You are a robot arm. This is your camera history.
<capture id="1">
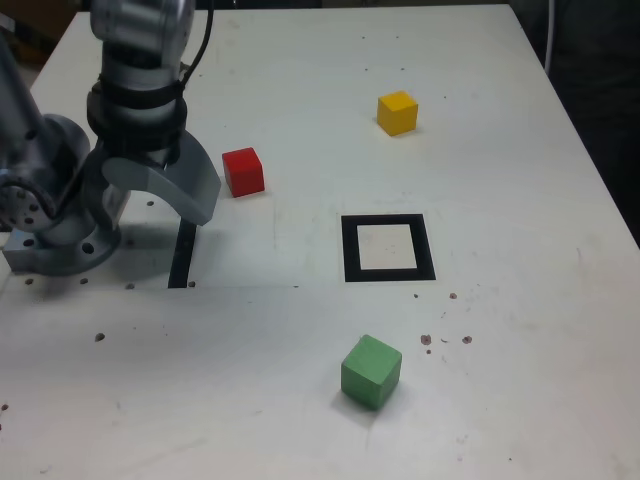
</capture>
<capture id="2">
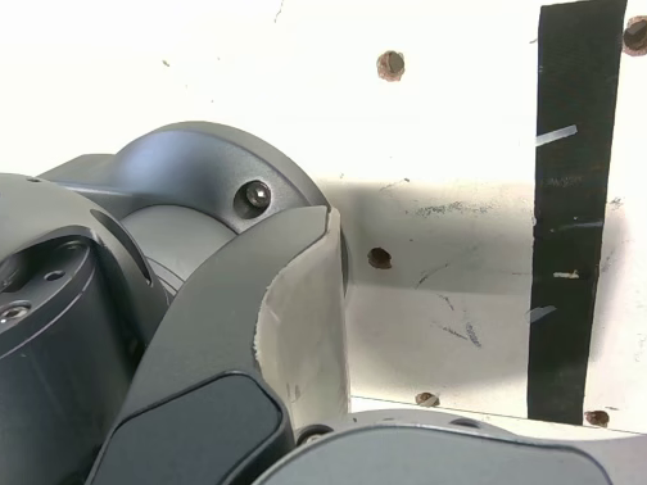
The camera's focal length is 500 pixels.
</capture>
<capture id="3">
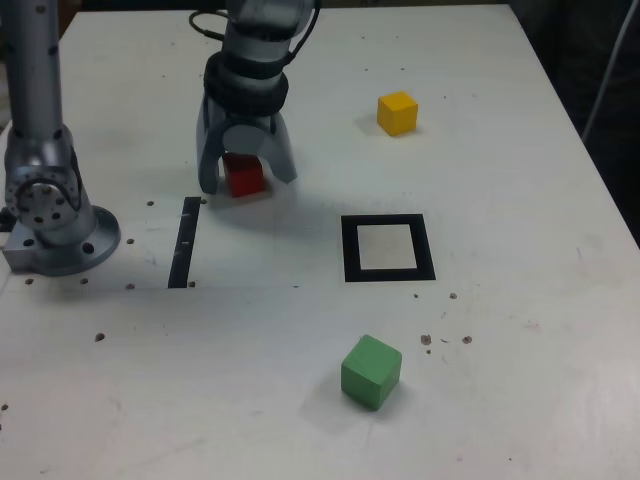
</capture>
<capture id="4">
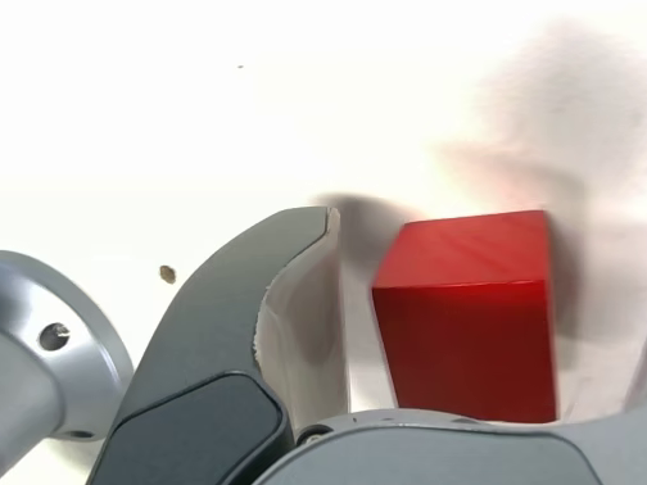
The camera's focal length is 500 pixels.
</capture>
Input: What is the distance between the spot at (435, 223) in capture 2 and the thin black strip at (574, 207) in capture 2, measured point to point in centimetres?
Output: 4.3 cm
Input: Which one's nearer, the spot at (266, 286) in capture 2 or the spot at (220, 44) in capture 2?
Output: the spot at (266, 286) in capture 2
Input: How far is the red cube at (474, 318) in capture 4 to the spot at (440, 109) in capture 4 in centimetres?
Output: 5.9 cm
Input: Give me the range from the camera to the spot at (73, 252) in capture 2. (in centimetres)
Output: 11.0 cm
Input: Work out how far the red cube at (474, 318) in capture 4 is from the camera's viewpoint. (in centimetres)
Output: 11.3 cm
